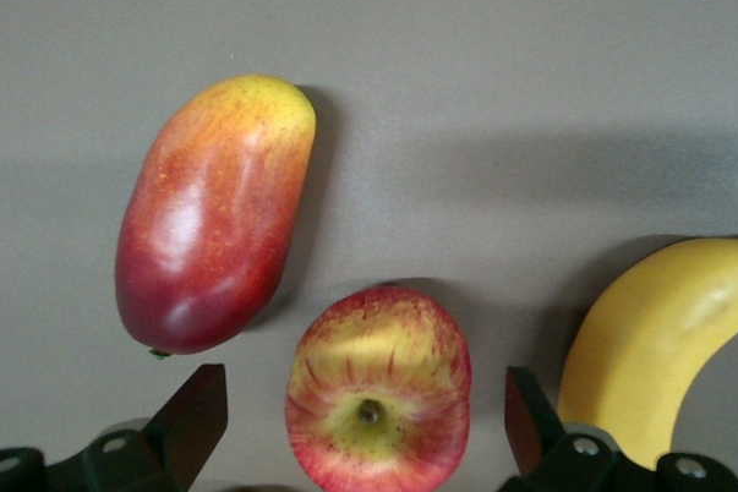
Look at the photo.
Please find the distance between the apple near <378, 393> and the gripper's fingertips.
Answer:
0.6 in
